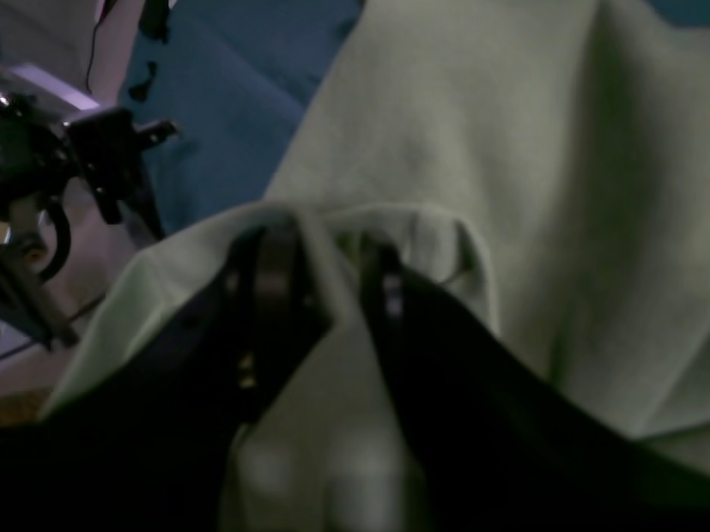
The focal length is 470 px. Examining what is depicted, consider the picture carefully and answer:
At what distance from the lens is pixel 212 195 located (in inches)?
11.20

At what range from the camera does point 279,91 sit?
251mm

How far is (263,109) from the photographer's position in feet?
0.851

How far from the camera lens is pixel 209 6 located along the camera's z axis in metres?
0.330

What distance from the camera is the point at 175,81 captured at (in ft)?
1.170

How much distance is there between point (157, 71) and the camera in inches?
15.25

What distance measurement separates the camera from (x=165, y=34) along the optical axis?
385mm

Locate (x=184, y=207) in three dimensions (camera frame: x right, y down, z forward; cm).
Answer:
(-11.5, -3.9, 30.8)

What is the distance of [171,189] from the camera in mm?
331

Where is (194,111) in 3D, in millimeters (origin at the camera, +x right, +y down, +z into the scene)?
(-113, -108, 322)

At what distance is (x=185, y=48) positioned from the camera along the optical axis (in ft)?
1.147
